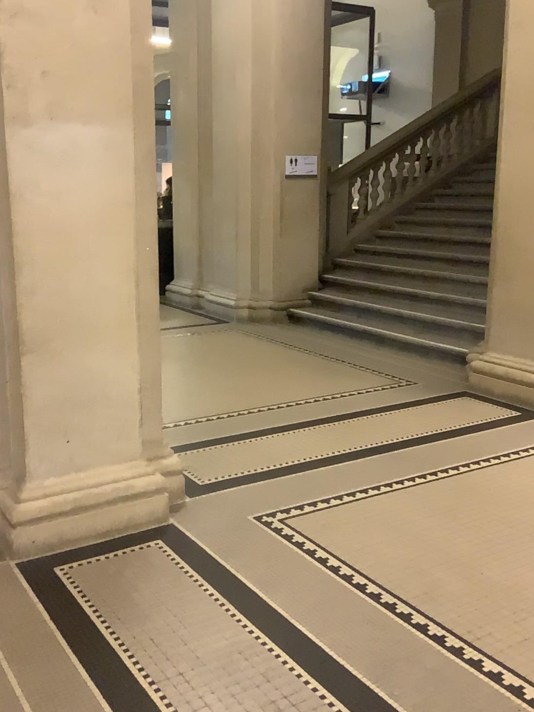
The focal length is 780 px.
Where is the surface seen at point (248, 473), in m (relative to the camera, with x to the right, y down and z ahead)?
(-0.10, 0.61, 4.10)

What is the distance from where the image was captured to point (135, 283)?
11.1ft

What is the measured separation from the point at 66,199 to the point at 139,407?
998 mm

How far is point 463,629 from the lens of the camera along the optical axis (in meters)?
2.71

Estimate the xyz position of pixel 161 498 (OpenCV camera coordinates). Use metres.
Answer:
(-0.48, 0.65, 3.56)

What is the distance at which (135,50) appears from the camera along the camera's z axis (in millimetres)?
3181

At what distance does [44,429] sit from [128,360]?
0.46m

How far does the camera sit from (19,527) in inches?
126

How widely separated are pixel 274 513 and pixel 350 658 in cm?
114

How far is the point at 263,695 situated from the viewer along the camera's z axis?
2346 millimetres

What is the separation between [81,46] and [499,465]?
295 cm

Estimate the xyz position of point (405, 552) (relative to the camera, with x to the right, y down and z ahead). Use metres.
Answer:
(0.57, 0.81, 3.25)

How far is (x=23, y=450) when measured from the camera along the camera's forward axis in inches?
126

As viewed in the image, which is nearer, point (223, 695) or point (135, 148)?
point (223, 695)

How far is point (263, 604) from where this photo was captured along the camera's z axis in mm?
2840

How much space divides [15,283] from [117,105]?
0.85 meters

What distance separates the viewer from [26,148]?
9.77 ft

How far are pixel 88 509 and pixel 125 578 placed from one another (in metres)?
0.45

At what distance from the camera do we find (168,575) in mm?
3037
